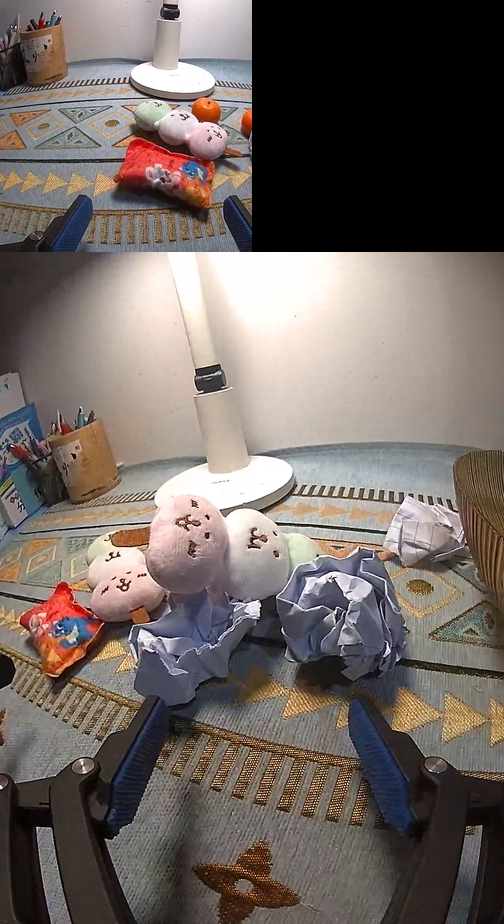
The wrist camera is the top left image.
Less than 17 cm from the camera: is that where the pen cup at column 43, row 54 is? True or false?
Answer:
False
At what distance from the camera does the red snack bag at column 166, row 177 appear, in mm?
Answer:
143 mm.
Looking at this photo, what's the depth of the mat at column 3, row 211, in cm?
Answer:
Depth: 14.6 cm.
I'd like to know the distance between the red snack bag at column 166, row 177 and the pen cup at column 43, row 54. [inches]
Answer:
About 13.0 in.
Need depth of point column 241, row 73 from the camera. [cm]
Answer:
Around 39.6 cm.
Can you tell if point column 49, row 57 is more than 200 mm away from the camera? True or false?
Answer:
True
